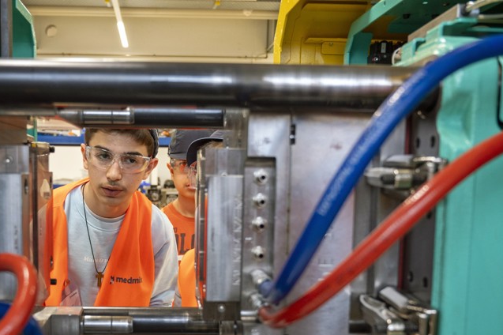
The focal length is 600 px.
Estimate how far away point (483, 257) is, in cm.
89.6
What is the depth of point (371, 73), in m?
0.941
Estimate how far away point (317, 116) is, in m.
0.992
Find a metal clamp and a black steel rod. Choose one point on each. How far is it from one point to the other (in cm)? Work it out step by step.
Metal clamp: at (403, 171), depth ≈ 90.4 cm
Black steel rod: at (158, 84), depth ≈ 93.2 cm
Difference in the image plane ≈ 39.7 cm
Depth difference = 93.2 - 90.4 = 2.8 cm
Distance = √(difference in the image plane² + depth difference²) = √(39.7² + 2.8²) = 39.8 cm
